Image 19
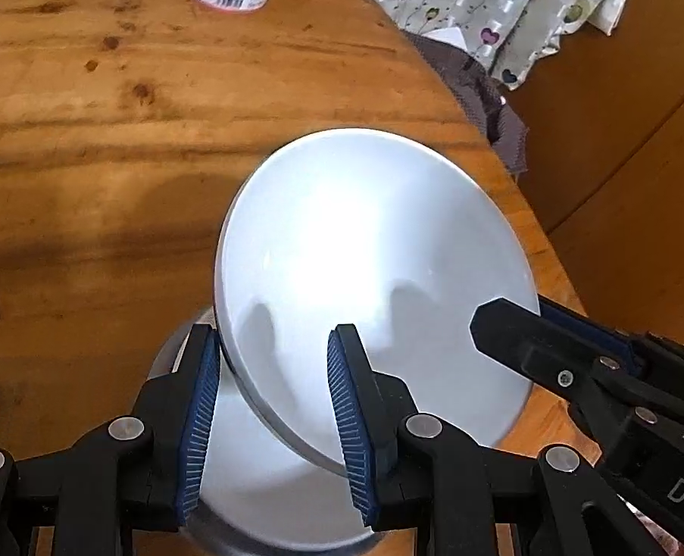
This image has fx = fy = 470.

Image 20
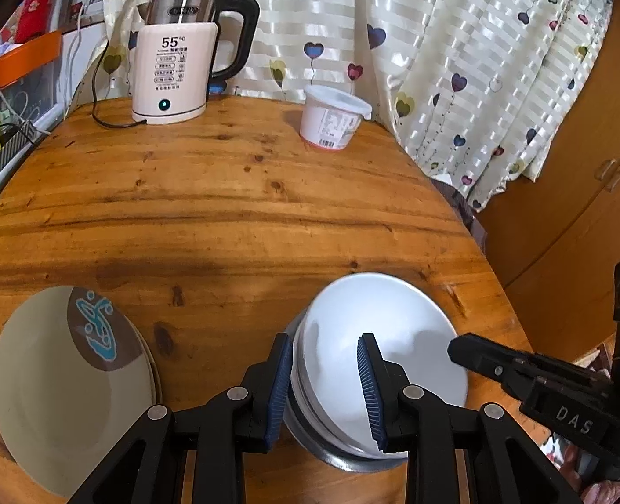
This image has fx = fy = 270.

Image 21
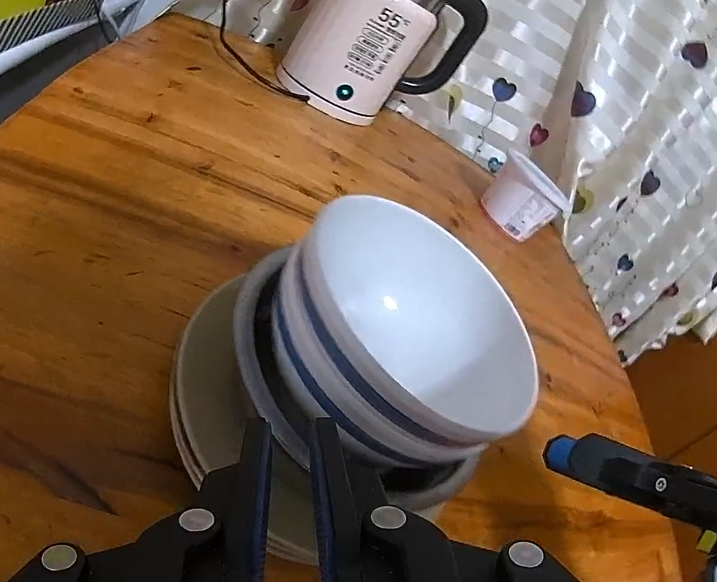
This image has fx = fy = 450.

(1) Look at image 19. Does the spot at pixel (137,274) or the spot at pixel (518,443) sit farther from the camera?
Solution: The spot at pixel (518,443).
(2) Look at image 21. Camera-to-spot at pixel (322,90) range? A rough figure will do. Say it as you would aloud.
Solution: Twenty inches.
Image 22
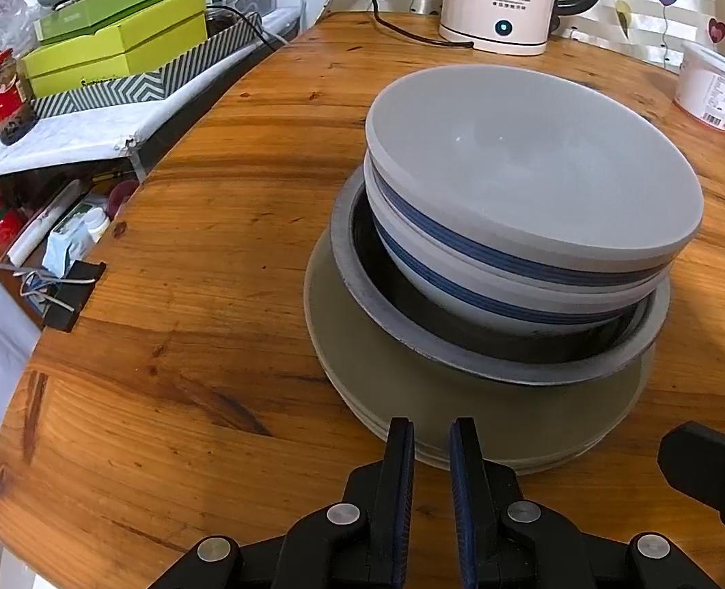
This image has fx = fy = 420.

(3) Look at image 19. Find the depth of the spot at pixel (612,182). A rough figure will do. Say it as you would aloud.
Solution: Thirty-five inches.
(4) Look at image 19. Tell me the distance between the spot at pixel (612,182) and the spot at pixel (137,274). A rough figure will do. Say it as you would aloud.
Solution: Thirty-nine inches.
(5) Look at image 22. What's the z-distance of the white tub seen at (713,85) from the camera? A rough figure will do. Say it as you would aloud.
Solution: Twelve inches.
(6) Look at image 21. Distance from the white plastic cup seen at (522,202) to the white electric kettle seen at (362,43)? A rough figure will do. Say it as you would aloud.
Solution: Eleven inches.
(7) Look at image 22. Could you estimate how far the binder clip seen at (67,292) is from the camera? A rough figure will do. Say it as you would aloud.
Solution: Nine inches.
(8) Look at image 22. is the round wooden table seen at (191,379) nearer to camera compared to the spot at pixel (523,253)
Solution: No.
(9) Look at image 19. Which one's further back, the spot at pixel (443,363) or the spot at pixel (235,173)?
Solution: The spot at pixel (235,173).
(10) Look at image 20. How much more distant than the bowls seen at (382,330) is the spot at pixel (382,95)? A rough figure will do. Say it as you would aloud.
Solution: Fifteen inches.
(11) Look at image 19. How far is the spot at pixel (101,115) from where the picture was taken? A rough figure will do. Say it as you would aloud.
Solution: Ten inches.
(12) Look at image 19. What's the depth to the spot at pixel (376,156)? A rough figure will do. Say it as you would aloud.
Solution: Six inches.
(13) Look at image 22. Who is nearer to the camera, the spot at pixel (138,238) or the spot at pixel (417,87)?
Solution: The spot at pixel (417,87).
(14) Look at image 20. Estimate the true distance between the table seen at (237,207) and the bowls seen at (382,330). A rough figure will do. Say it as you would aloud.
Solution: Eight inches.
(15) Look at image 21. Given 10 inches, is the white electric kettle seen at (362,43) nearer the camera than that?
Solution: No.
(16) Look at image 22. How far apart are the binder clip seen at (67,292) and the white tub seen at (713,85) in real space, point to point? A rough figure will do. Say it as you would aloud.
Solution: Twenty-five inches.
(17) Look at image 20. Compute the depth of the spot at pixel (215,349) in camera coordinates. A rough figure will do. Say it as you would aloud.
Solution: Seven inches.
